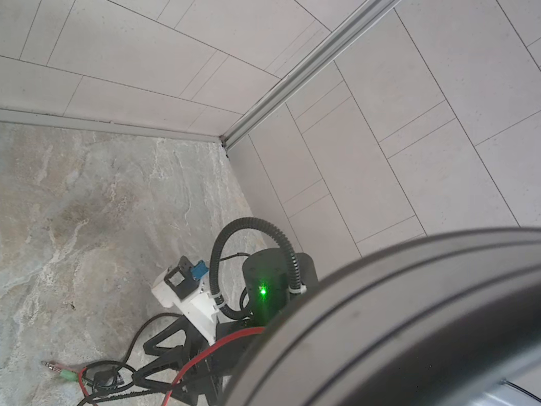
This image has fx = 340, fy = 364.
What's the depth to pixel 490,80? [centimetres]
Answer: 71.3 cm.
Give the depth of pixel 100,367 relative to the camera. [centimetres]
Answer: 39.6 cm.
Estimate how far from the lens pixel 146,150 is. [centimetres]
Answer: 66.2 cm.
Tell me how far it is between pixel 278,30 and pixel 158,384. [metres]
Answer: 0.616 m.
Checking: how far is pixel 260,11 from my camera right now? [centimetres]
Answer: 62.7 cm.
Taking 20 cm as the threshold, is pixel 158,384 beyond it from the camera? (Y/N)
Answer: Y.
